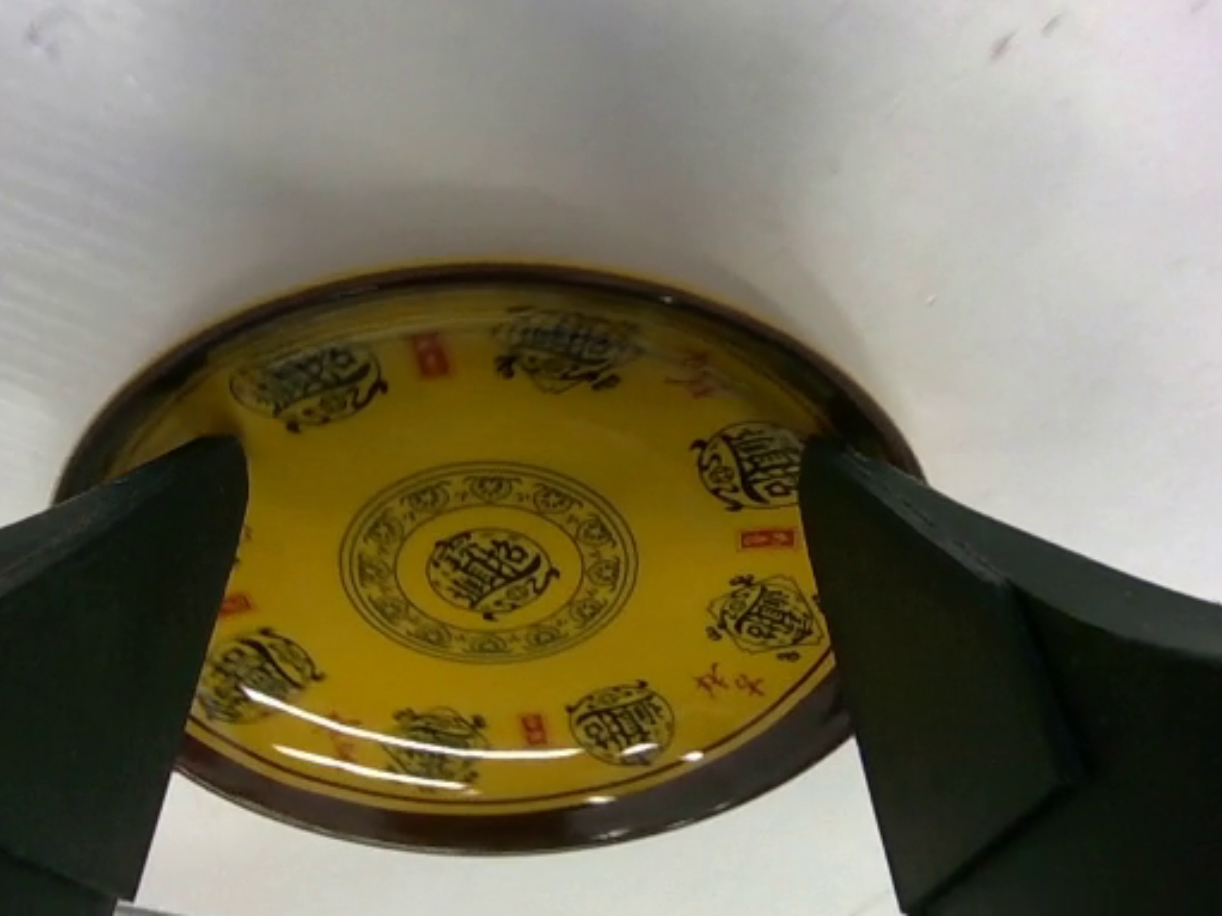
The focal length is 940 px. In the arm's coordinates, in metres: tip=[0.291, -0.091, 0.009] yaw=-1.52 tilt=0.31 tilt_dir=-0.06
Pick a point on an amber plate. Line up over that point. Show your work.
Amber plate: pixel (520, 627)
Spot straight below the gripper: (520, 457)
Offset right in the picture ≈ -0.001 m
Offset up in the picture ≈ -0.042 m
Picture right, in the arm's axes = (cos(yaw), sin(yaw)) = (cos(-1.52), sin(-1.52)) = (0.051, -0.999)
Picture up, in the arm's axes = (-sin(yaw), cos(yaw)) = (0.999, 0.051)
Move = offset right * picture right + offset up * picture up = -0.001 * (0.051, -0.999) + (-0.042) * (0.999, 0.051) = (-0.042, -0.001) m
New position = tip + move = (0.291, -0.091) + (-0.042, -0.001) = (0.249, -0.092) m
Distance to move = sqrt((-0.042)^2 + (-0.001)^2) = 0.042 m
Lined up before moving (within 0.02 m)? 0.042 >= 0.02, so no
